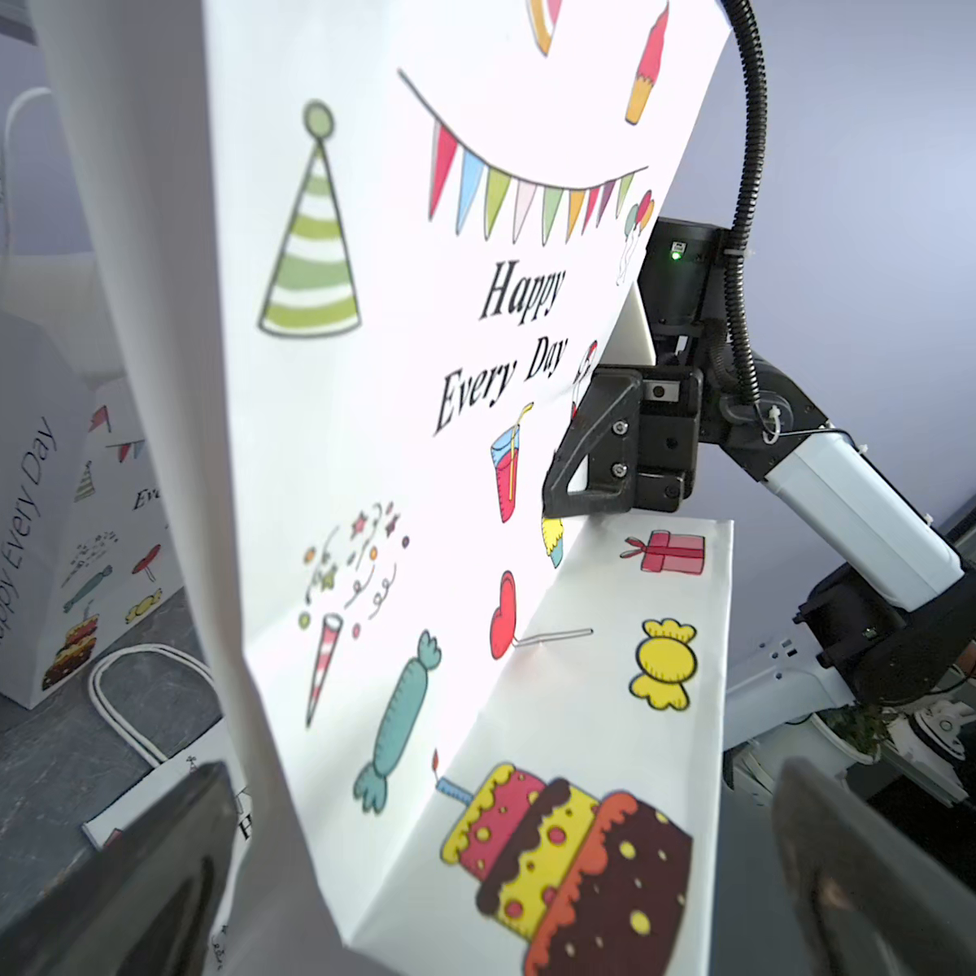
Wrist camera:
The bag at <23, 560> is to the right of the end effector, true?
No

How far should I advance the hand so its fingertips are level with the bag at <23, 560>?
9.6 in

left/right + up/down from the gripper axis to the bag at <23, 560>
Left: 12.5 in, down: 4.9 in

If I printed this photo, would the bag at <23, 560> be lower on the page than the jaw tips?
No

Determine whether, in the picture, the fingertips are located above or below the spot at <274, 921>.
Above

